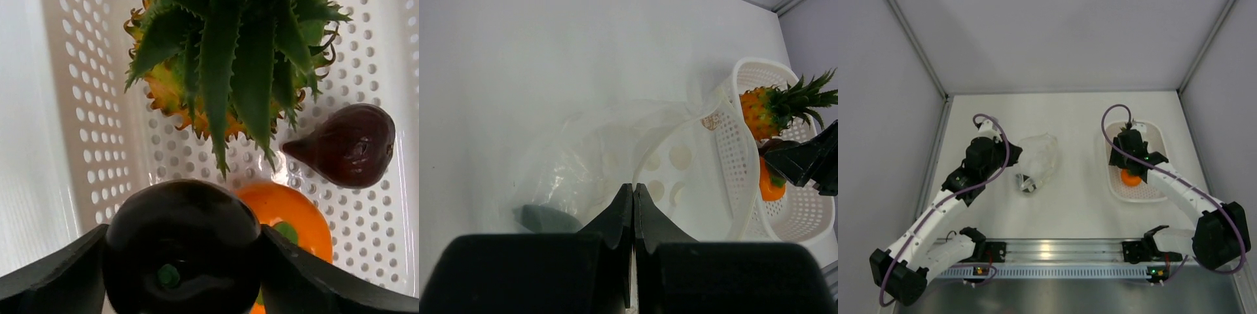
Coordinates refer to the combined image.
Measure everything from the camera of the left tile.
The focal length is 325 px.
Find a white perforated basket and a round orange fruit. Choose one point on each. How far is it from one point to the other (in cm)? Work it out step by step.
White perforated basket: pixel (85, 110), depth ≈ 17.9 cm
Round orange fruit: pixel (296, 225), depth ≈ 18.4 cm
Difference across the image ≈ 13.5 cm
Depth difference = 18.4 − 17.9 = 0.5 cm
Distance = √(difference across the image² + depth difference²) = √(13.5² + 0.5²) = 13.5 cm
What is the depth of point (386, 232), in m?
0.238
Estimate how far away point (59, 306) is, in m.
0.089
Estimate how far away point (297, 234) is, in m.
0.184
